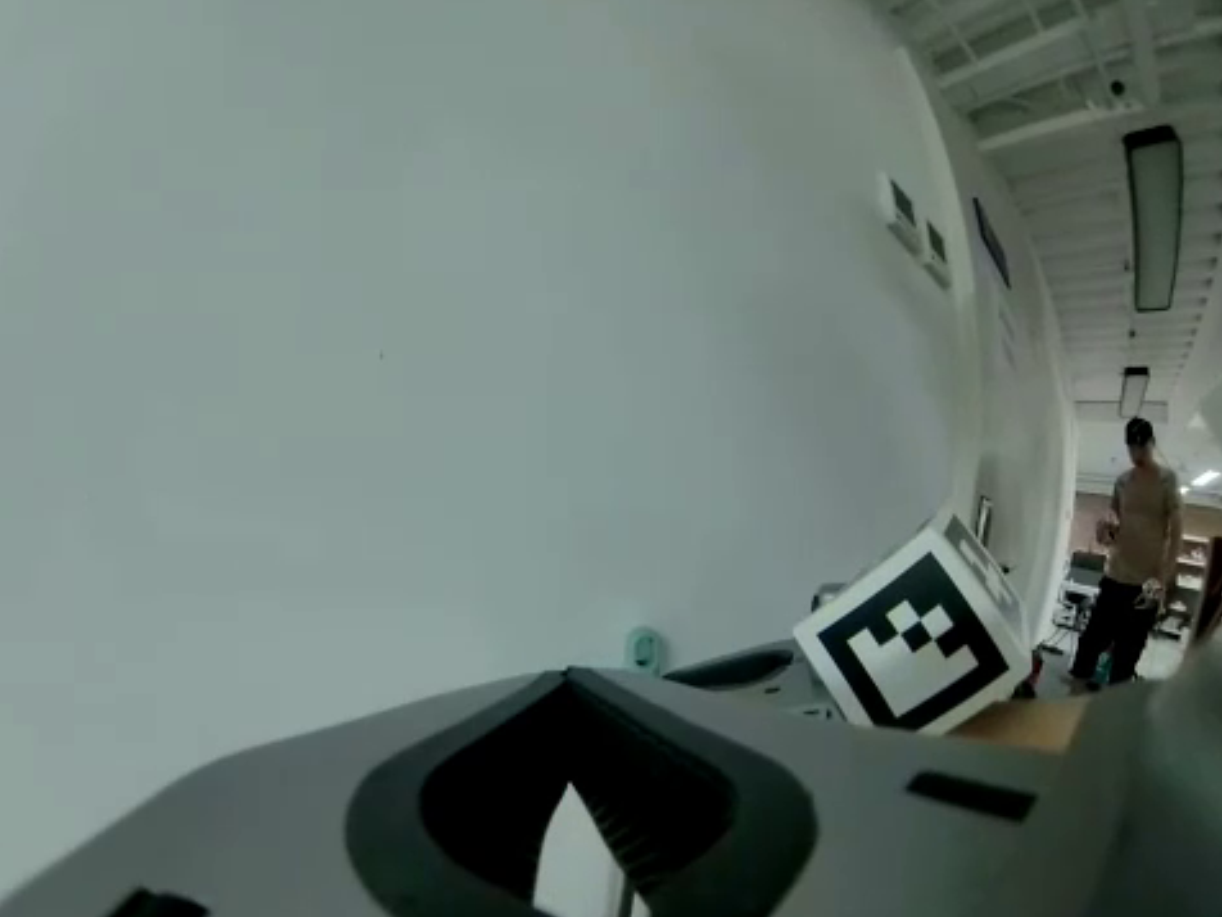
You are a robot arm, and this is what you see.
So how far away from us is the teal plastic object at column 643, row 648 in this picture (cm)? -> 25.1 cm.
